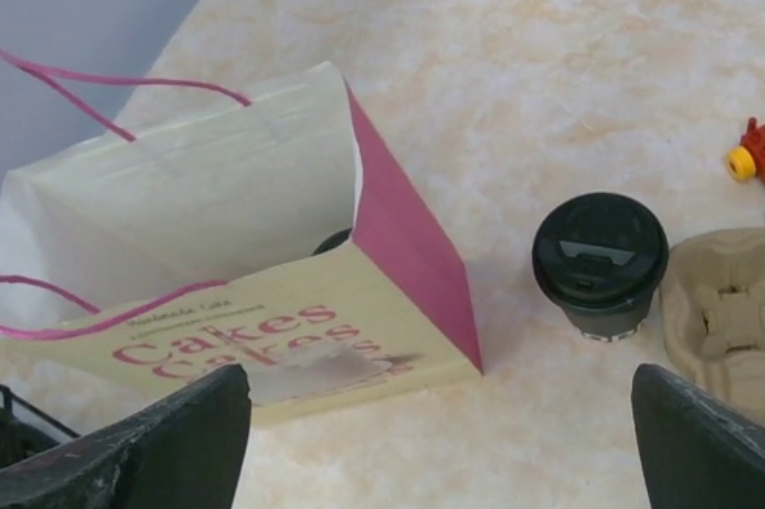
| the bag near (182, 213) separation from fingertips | 0.363 meters |
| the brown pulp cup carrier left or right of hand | right |
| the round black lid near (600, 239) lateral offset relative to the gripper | right: 0.099 meters |
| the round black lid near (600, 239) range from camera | 0.444 meters |
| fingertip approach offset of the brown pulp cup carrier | 0.227 meters |
